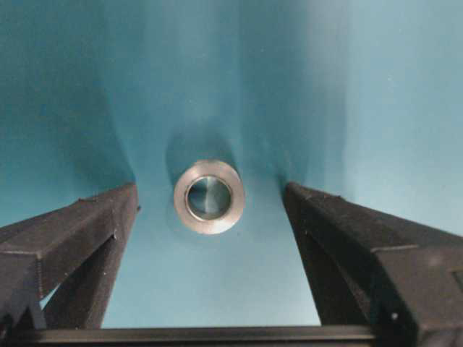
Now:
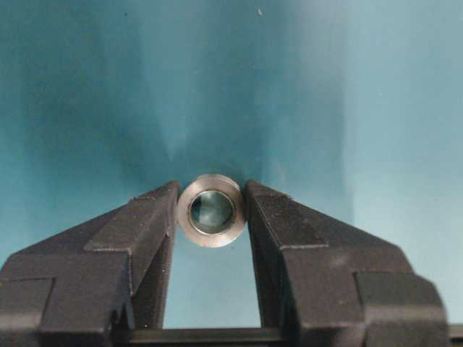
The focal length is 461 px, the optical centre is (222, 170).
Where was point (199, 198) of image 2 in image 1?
[196, 184]
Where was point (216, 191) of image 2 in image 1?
[214, 177]
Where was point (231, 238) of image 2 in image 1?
[229, 224]
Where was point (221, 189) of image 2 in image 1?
[219, 175]
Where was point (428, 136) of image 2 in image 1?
[430, 123]
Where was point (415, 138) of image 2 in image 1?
[417, 125]
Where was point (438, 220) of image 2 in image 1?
[438, 209]
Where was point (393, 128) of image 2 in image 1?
[395, 115]
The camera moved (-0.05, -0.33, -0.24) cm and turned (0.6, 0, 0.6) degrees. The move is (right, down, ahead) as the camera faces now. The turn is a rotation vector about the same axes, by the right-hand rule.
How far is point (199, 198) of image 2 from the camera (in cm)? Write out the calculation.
Match in image 1: (196, 184)
Lens distortion: small
Corrected for the turn = (196, 184) rotated by (-0.6, 0, -0.6) degrees = (196, 189)
Parallax in y = 189 - 198 = -9 px, too small to triangulate
Depth by eye: about 17.1 cm
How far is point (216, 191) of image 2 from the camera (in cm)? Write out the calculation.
Match in image 1: (214, 177)
Lens distortion: small
Corrected for the turn = (214, 177) rotated by (-0.6, 0, -0.6) degrees = (214, 182)
Parallax in y = 182 - 191 = -9 px, too small to triangulate
Depth by eye: about 16.9 cm
